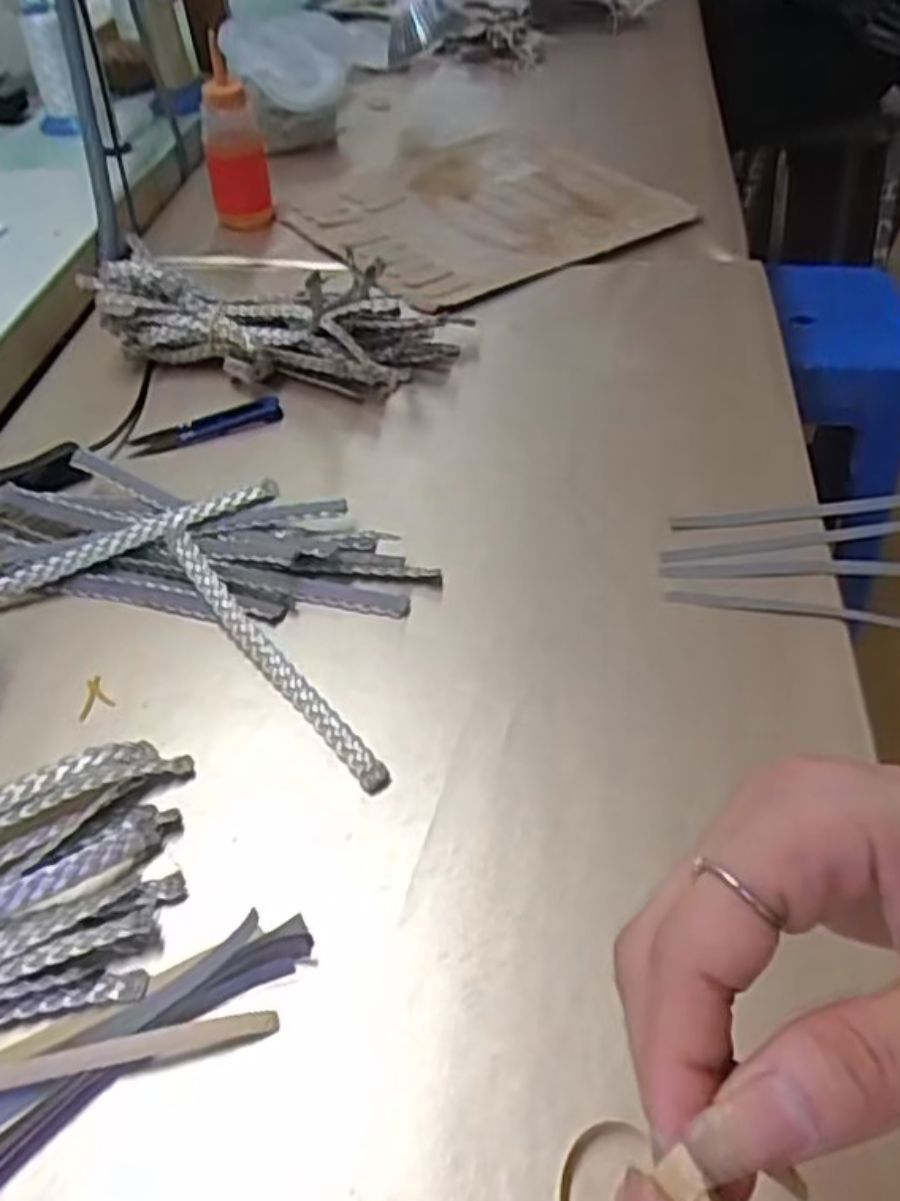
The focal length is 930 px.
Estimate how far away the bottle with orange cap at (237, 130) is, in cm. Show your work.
Endpoints: (210, 29), (251, 231)
True size ~ 17.8 cm
Apparent size = sqrt((251 - 210)**2 + (231 - 29)**2) = 206 px
Distance from the camera = focal length * true size / apparent size = 930 * 17.8 / 206 = 80.4 cm
